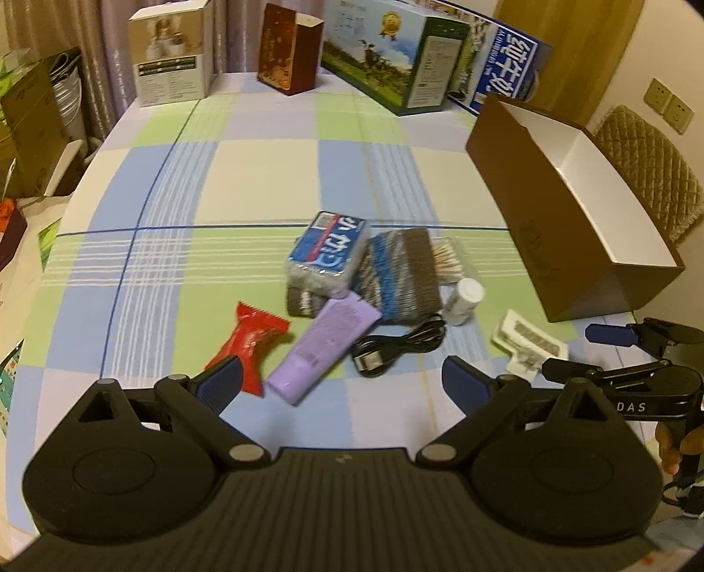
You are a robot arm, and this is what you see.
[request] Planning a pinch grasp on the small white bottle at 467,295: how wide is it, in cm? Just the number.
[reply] 2.5
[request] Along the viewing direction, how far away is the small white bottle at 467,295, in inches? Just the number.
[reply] 10.9
